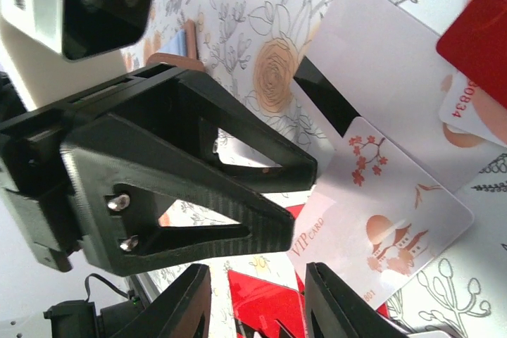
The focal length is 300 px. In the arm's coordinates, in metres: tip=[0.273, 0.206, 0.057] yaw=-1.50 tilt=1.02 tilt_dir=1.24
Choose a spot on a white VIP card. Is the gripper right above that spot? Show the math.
White VIP card: at (382, 217)
Spot straight below the gripper: (363, 247)
Error right in the picture ≈ 0.007 m
Error up in the picture ≈ 0.014 m
Picture right, in the arm's axes = (cos(yaw), sin(yaw)) = (cos(-1.50), sin(-1.50)) = (0.071, -0.997)
Picture up, in the arm's axes = (-sin(yaw), cos(yaw)) = (0.997, 0.071)
Move = error right · picture right + error up · picture up = 0.007 · (0.071, -0.997) + 0.014 · (0.997, 0.071) = (0.014, -0.006) m
Target = tip + move = (0.273, 0.206) + (0.014, -0.006) = (0.287, 0.200) m
Length of the move = √(0.014² + (-0.006)²) = 0.015 m
Lined up (within 0.02 m)? 0.015 < 0.02, so yes
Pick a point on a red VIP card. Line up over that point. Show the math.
Red VIP card: at (496, 44)
Spot straight below the gripper: (363, 247)
Error right in the picture ≈ 0.041 m
Error up in the picture ≈ 0.067 m
Picture right, in the arm's axes = (cos(yaw), sin(yaw)) = (cos(-1.50), sin(-1.50)) = (0.071, -0.997)
Picture up, in the arm's axes = (-sin(yaw), cos(yaw)) = (0.997, 0.071)
Move = error right · picture right + error up · picture up = 0.041 · (0.071, -0.997) + 0.067 · (0.997, 0.071) = (0.070, -0.036) m
Target = tip + move = (0.273, 0.206) + (0.070, -0.036) = (0.343, 0.170) m
Length of the move = √(0.070² + (-0.036)²) = 0.079 m
Lined up to begin with (within 0.02 m)? 0.079 ≥ 0.02, so no
